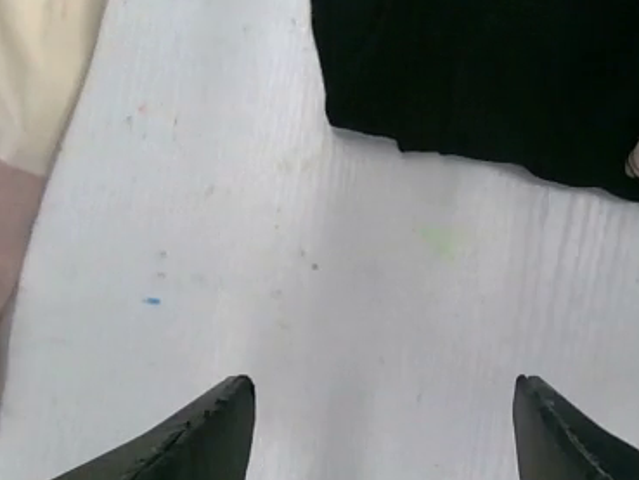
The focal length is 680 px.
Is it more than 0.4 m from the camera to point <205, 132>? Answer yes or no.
no
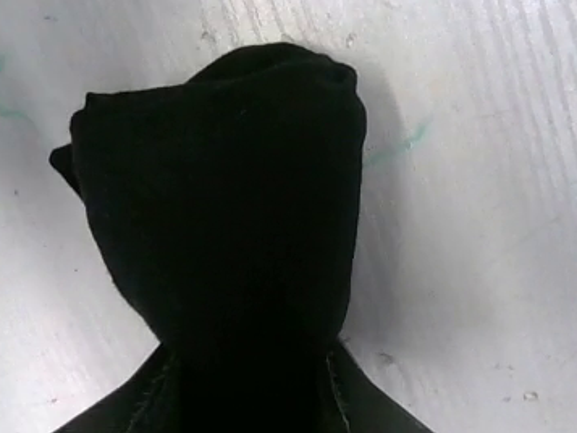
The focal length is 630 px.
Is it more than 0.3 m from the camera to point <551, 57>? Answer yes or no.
no
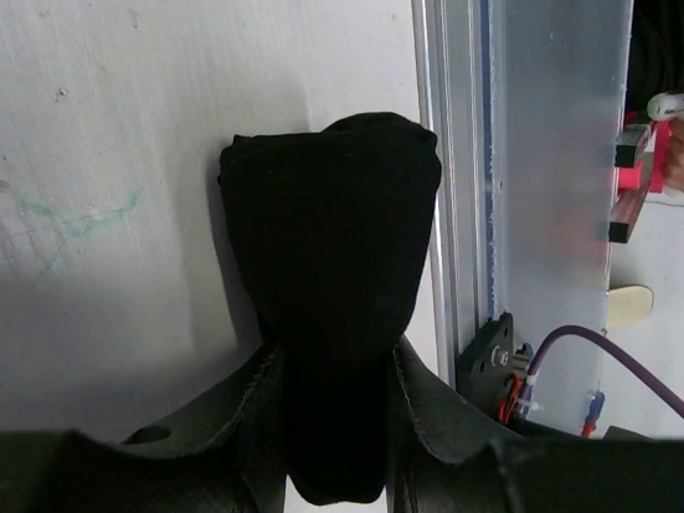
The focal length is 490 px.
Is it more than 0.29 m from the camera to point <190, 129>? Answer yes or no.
no
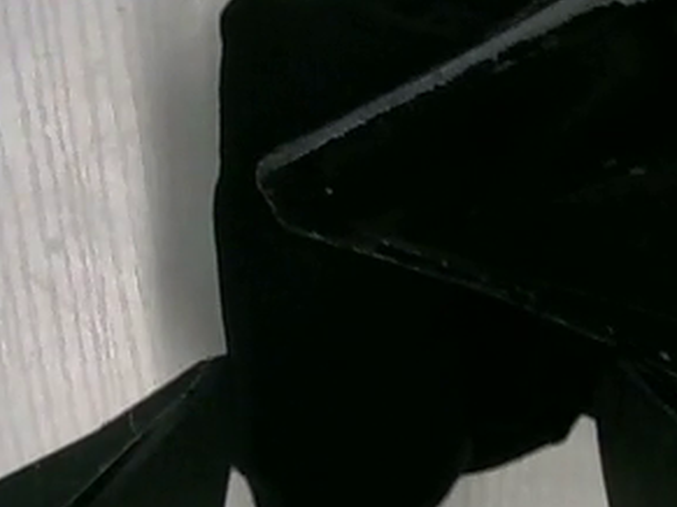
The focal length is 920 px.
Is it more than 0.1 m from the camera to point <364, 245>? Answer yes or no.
yes
